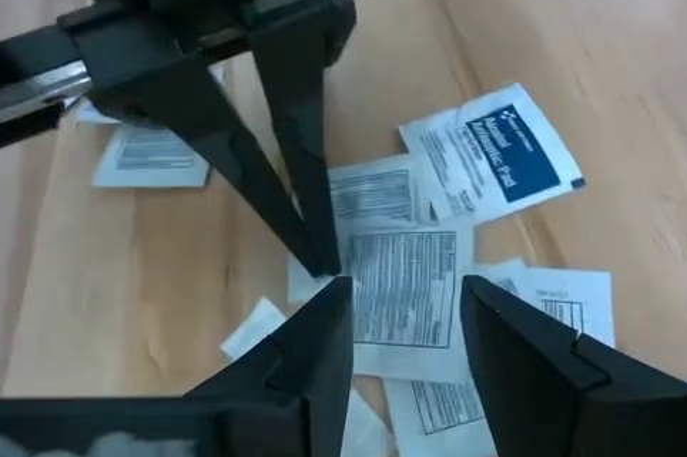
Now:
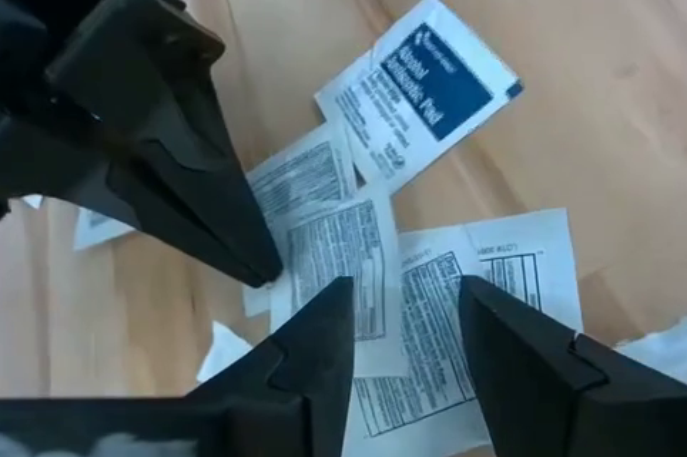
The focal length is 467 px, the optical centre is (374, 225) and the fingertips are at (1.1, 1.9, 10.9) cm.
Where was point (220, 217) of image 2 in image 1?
[314, 204]
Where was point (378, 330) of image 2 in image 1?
[442, 341]
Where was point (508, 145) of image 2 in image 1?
[565, 224]
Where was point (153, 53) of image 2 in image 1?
[326, 50]
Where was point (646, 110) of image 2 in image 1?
[676, 230]
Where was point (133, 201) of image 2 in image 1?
[243, 164]
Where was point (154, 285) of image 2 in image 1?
[183, 247]
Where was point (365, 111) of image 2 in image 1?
[448, 157]
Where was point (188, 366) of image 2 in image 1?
[211, 334]
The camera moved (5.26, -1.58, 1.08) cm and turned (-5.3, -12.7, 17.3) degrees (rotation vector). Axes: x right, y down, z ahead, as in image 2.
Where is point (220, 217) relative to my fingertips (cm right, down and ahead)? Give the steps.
Same point in image 1: (314, 204)
Lens distortion: small
With the camera's turn undone = (314, 204) rotated by (5.3, 12.7, -17.3) degrees = (406, 164)
Disparity in x = 406 − 220 = 186 px
Pixels from centre = 406 − 374 = 32 px
Depth = (focal length × move right − pixels from centre × move ahead) / disparity = (467 × 5.26 − 32 × 1.08) / 186 = (2456.42 − 34.56) / 186 = 2421.86 / 186 = 13.0 cm
Right of the camera = (x − centre x) × depth / focal length = (220 − 374) × 13.0 / 467 = -4.3 cm
Down from the camera = (y − centre y) × depth / focal length = (217 − 225) × 13.0 / 467 = -0.2 cm
Offset = (right, down, depth) − fingertips = (-4.3, -0.2, 13.0) − (1.1, 1.9, 10.9) = (-5.4, -2.1, 2.1) cm
Would the fingertips close on that exact spot? no
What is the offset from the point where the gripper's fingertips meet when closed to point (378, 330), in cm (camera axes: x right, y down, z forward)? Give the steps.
Same point in image 1: (442, 341)
Lens distortion: small
With the camera's turn undone = (442, 341) rotated by (5.3, 12.7, -17.3) degrees = (577, 260)
Disparity in x = 577 − 378 = 199 px
Pixels from centre = 577 − 374 = 203 px
Depth = (focal length × move right − pixels from centre × move ahead) / disparity = (467 × 5.26 − 203 × 1.08) / 199 = (2456.42 − 219.24) / 199 = 2237.18 / 199 = 11.2 cm
Right of the camera = (x − centre x) × depth / focal length = (378 − 374) × 11.2 / 467 = 0.1 cm
Down from the camera = (y − centre y) × depth / focal length = (330 − 225) × 11.2 / 467 = 2.5 cm
Offset = (right, down, depth) − fingertips = (0.1, 2.5, 11.2) − (1.1, 1.9, 10.9) = (-1.0, 0.6, 0.3) cm
Would the fingertips close on that exact spot? yes
